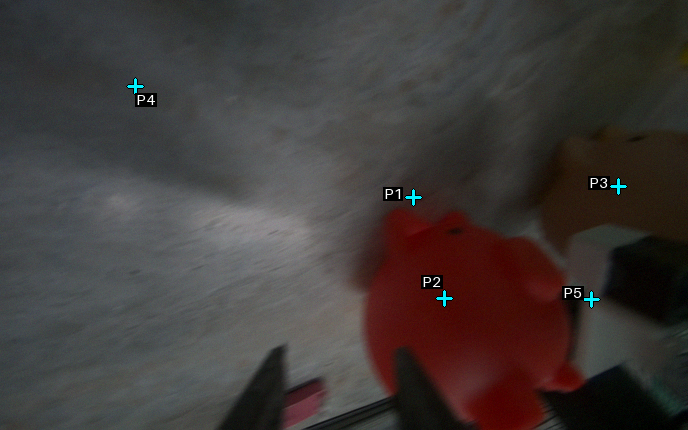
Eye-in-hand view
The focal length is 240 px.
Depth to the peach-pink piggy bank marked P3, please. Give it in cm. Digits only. 16.9
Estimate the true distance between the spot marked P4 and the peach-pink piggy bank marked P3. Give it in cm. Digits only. 27.9
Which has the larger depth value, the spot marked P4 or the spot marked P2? spot marked P2
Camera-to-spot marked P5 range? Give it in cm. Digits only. 14.1
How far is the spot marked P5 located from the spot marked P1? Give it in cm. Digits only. 11.6
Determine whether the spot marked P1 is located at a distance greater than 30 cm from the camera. no
